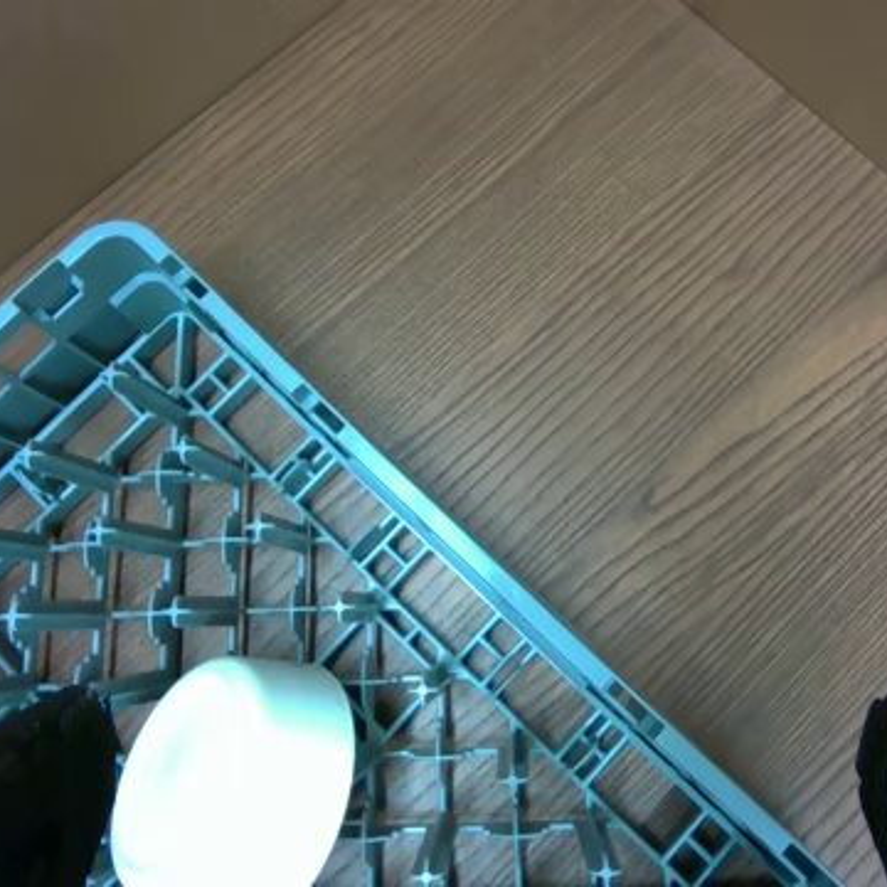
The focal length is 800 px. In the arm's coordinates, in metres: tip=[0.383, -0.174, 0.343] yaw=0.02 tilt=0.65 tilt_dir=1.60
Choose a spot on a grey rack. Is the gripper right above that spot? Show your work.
Grey rack: at (112, 513)
Spot straight below the gripper: (494, 644)
Error right in the picture: about -0.218 m
Error up in the picture: about 0.070 m
Picture right, in the arm's axes = (cos(yaw), sin(yaw)) = (cos(0.02), sin(0.02)) = (1.000, 0.020)
Picture up, in the arm's axes = (-sin(yaw), cos(yaw)) = (-0.020, 1.000)
Move = error right * picture right + error up * picture up = -0.218 * (1.000, 0.020) + 0.070 * (-0.020, 1.000) = (-0.219, 0.066) m
Goal = tip + move = (0.383, -0.174) + (-0.219, 0.066) = (0.164, -0.108) m
Length of the move = sqrt((-0.219)^2 + 0.066^2) = 0.229 m
Lined up (within 0.02 m)? 0.229 >= 0.02, so no
